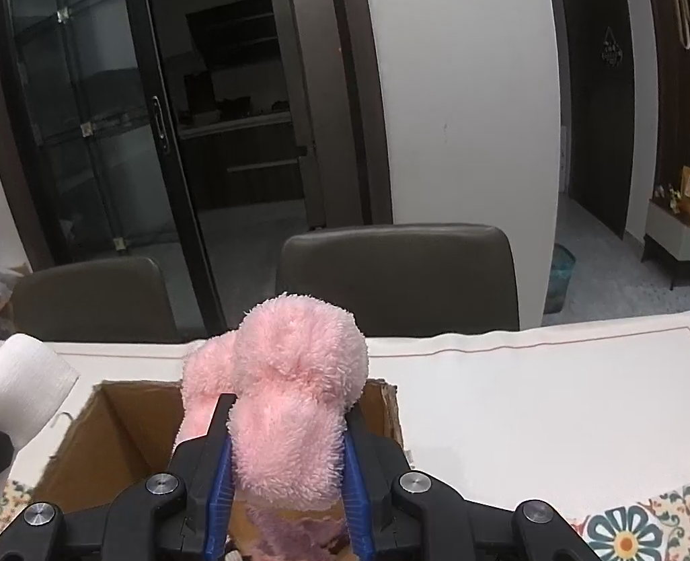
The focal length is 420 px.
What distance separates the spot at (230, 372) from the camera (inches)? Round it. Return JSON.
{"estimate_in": 4}
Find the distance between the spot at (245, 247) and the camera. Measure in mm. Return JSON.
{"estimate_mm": 2765}
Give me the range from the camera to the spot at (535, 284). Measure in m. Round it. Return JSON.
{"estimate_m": 1.45}
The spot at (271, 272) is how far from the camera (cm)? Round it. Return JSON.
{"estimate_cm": 242}
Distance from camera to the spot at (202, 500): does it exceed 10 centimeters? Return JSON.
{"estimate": false}
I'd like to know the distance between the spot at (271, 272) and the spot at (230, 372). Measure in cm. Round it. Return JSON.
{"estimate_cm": 234}
